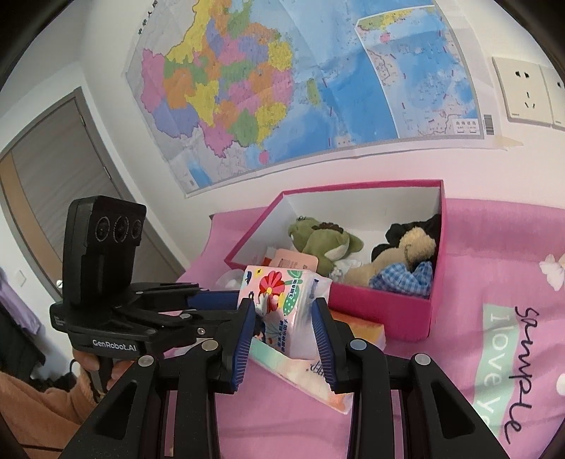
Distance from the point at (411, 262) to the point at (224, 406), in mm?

About 285 millimeters.

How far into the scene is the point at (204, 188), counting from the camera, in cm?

About 67.3 centimeters.

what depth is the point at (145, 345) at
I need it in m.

About 0.088 meters.

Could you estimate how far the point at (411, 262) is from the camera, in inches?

About 7.8 inches.

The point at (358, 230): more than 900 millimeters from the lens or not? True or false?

False.

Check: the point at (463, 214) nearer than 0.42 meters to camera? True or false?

True.

